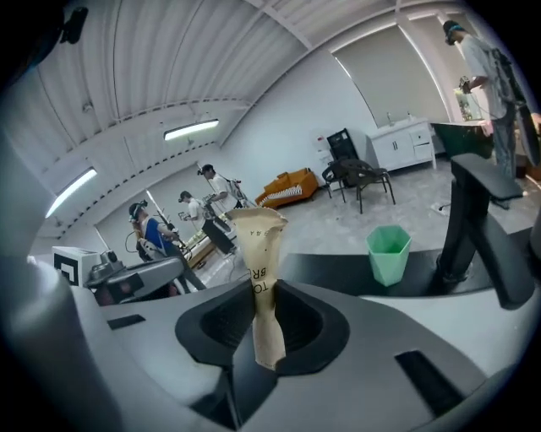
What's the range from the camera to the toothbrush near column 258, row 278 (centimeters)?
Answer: 9.5 centimeters or so.
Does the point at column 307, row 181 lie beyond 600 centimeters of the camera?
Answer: no
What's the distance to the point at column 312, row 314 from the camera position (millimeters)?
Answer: The camera is 75 millimeters from the point at column 312, row 314.
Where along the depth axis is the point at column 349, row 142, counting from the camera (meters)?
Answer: The point at column 349, row 142 sits about 1.770 meters away.
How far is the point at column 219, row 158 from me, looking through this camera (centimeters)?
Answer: About 385.7 centimeters from the camera.
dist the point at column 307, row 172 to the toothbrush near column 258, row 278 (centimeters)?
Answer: Roughly 310.9 centimeters.
